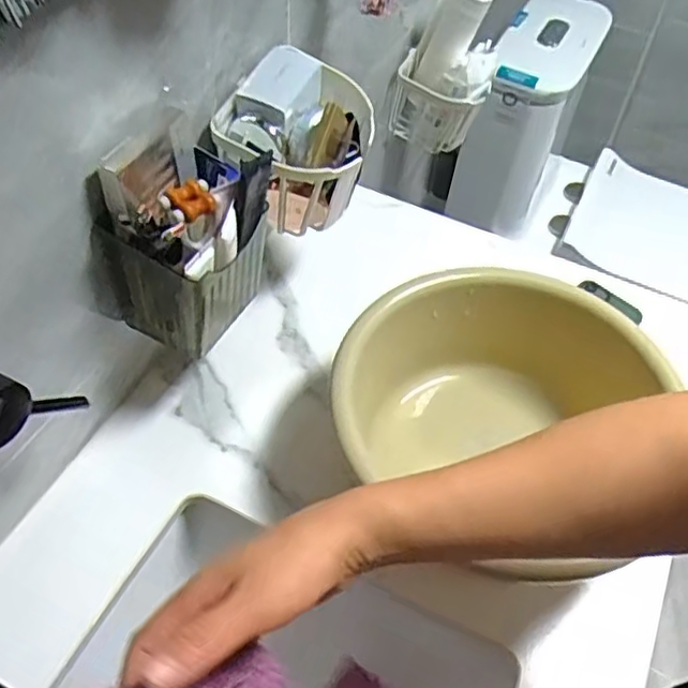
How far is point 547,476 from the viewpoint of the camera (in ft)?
1.132

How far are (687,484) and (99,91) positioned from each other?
42.6 cm

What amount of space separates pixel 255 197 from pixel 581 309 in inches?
12.20

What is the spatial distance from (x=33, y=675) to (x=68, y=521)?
118 mm

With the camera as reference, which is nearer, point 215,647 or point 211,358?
point 215,647

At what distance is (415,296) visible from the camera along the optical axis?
1.980 feet

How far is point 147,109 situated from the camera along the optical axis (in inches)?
20.14

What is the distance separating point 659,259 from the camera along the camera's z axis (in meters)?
1.406

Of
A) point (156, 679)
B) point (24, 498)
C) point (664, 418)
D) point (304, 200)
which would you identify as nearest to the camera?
point (156, 679)

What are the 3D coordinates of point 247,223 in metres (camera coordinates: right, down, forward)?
(-0.075, -0.093, 0.534)

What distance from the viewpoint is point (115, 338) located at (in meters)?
0.609

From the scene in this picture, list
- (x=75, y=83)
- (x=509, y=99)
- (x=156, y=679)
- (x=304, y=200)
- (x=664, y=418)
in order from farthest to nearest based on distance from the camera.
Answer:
1. (x=509, y=99)
2. (x=304, y=200)
3. (x=75, y=83)
4. (x=664, y=418)
5. (x=156, y=679)

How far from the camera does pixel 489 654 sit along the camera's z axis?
1.776 feet

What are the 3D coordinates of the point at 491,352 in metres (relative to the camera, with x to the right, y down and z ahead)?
(0.143, 0.008, 0.674)

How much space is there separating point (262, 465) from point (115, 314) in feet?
0.599

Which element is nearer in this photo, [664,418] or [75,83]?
[664,418]

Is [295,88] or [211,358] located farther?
[211,358]

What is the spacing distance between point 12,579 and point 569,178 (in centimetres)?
135.4

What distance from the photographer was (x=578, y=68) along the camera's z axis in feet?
4.152

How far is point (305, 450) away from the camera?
619 millimetres

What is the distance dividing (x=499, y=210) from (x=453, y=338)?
80.6 centimetres

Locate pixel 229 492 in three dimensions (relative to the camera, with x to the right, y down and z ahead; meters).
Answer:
(-0.098, 0.127, 0.594)

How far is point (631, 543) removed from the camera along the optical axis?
0.354 m
